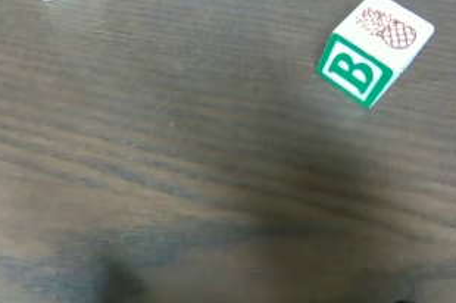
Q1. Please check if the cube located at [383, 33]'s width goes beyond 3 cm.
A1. Yep.

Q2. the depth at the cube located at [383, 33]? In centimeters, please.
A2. 19.2

